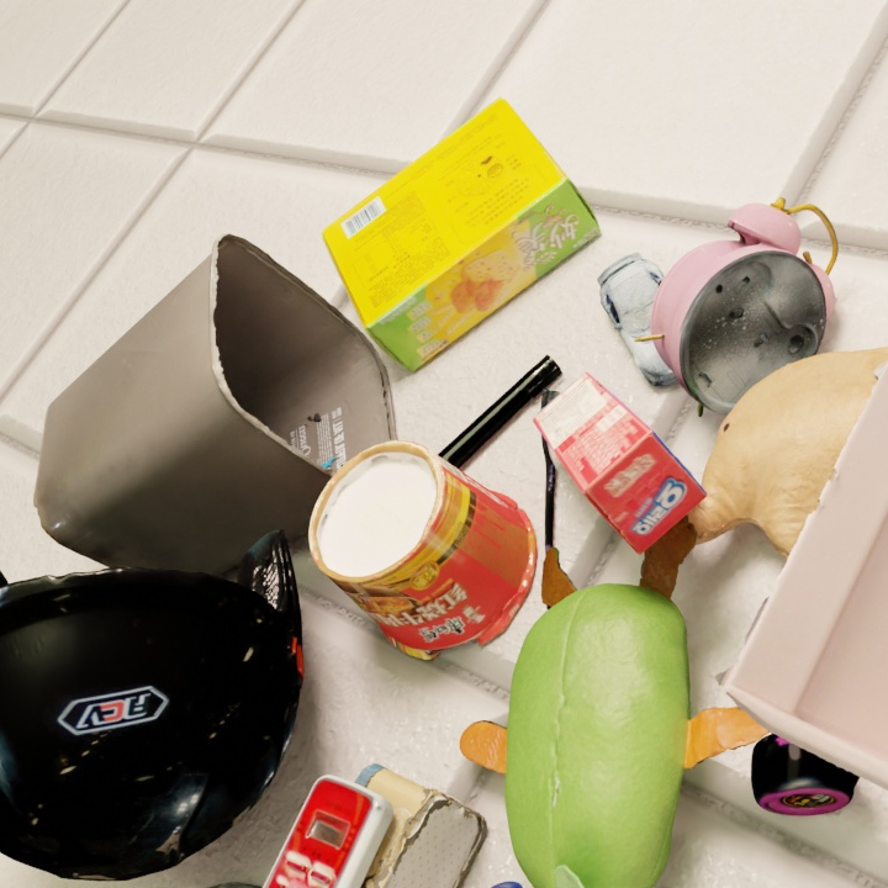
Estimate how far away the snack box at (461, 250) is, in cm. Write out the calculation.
Opposite edges: (357, 312), (558, 164)
Real size ≈ 21.7 cm
Size in pixels = √((558 − 357)² + (312 − 164)²) = 250 px
Focal length ≈ 1130 px
Depth = focal length × real size / size in pixels = 1130 × 21.7 / 250 = 98.1 cm
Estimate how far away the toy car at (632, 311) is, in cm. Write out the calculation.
Opposite edges: (632, 253), (651, 385)
Real size ≈ 10.1 cm
Size in pixels = √((651 − 632)² + (385 − 253)²) = 133 px
Depth = focal length × real size / size in pixels = 1130 × 10.1 / 133 = 85.8 cm
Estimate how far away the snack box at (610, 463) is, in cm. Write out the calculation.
Opposite edges: (559, 394), (674, 525)
Real size ≈ 11.5 cm
Size in pixels = √((674 − 559)² + (525 − 394)²) = 174 px
Depth = focal length × real size / size in pixels = 1130 × 11.5 / 174 = 74.7 cm
